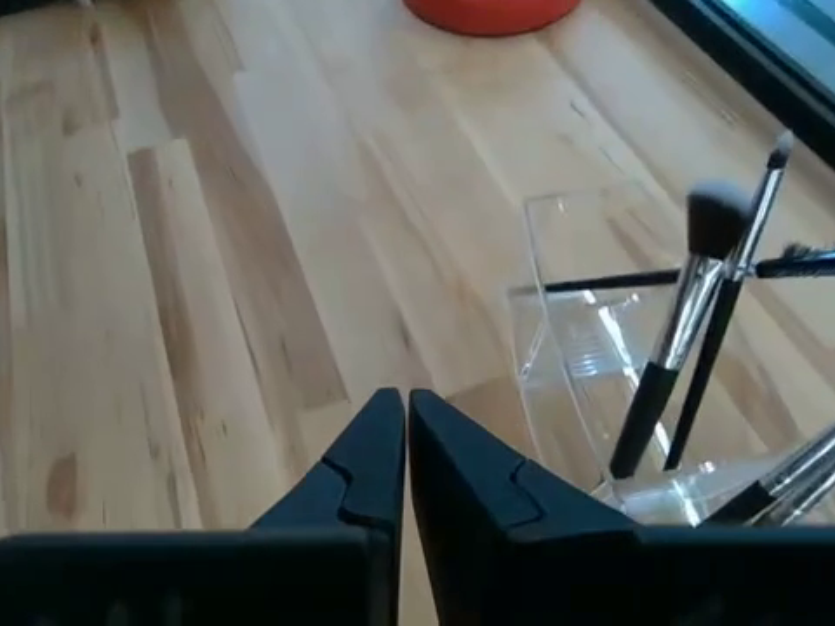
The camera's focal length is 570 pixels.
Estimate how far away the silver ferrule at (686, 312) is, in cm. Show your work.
Real size ≈ 4.4 cm
Endpoints: (666, 367), (707, 258)
Size in the image = sqrt((707 - 666)^2 + (367 - 258)^2) = 116 px
Distance from the camera = focal length * real size / size in the image = 570 * 4.4 / 116 = 21.6 cm
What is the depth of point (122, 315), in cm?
33.3
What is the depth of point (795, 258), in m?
0.190
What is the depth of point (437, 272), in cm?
32.7
